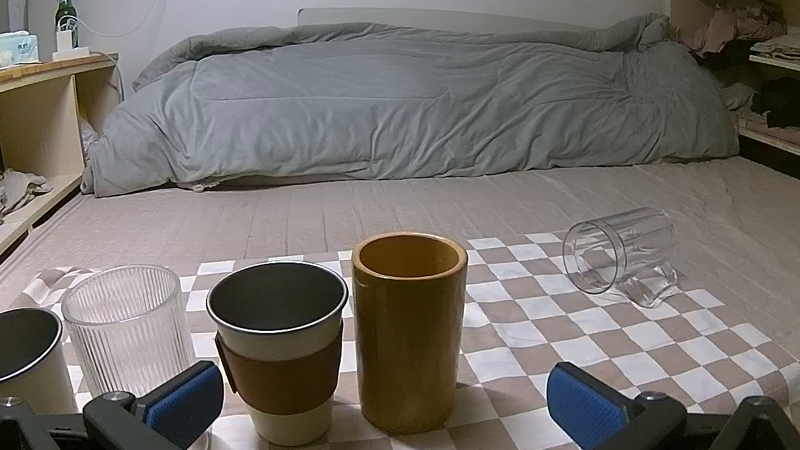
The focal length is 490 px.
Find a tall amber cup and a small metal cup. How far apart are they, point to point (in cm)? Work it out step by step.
Tall amber cup: at (410, 280), depth ~ 26.9 cm
Small metal cup: at (11, 354), depth ~ 24.4 cm
Offset across the image ~ 25.9 cm
Depth offset = 26.9 - 24.4 = 2.5 cm
Distance = sqrt(offset across the image**2 + depth offset**2) = sqrt(25.9**2 + 2.5**2) = 26.0 cm
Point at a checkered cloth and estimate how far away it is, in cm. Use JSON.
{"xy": [526, 318], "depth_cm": 44.1}
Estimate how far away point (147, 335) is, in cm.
23.0
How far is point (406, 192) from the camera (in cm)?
102.6
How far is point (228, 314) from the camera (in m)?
0.288
